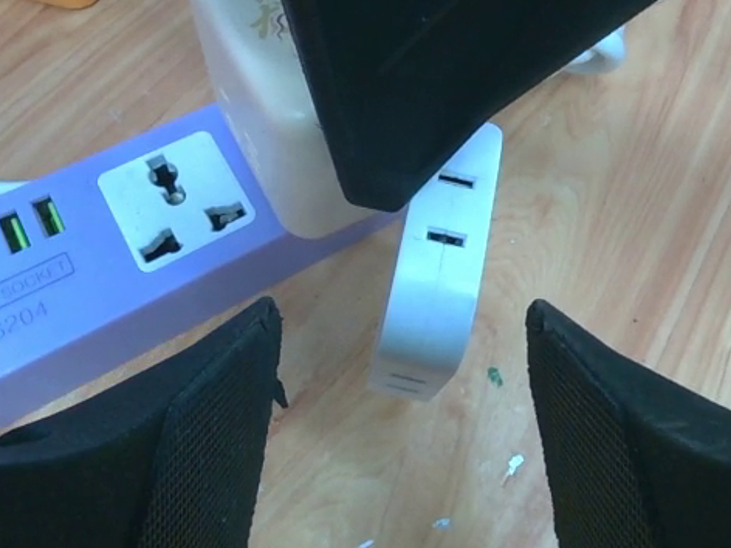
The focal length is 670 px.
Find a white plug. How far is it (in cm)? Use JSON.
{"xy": [448, 214], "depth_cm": 12.9}
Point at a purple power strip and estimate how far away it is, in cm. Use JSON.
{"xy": [24, 327], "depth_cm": 16.7}
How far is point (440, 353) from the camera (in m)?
0.126
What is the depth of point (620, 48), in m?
0.213
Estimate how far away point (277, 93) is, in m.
0.131
